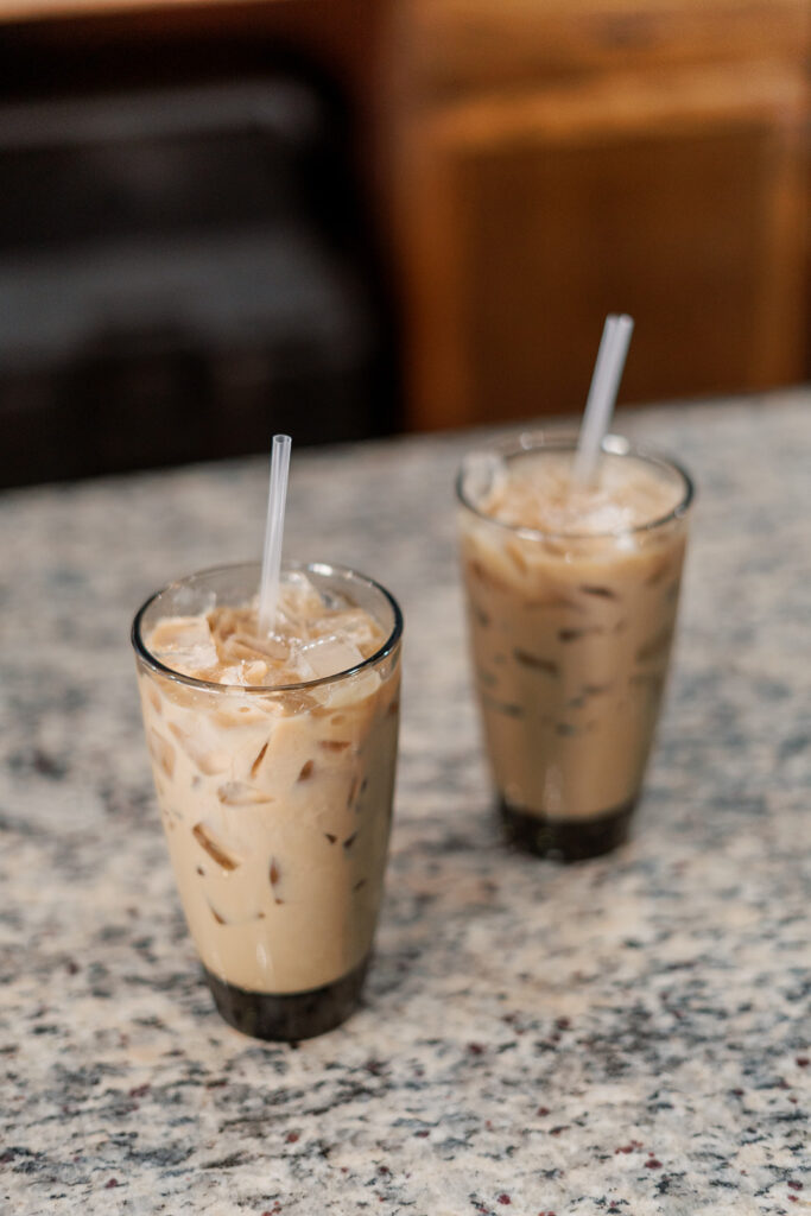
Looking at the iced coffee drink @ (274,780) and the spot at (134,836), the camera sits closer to the iced coffee drink @ (274,780).
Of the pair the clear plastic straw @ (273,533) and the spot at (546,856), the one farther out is the spot at (546,856).
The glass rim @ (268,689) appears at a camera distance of 0.609 meters.
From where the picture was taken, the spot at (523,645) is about 0.725 meters away.
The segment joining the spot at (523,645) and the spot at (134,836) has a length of 0.173 meters.
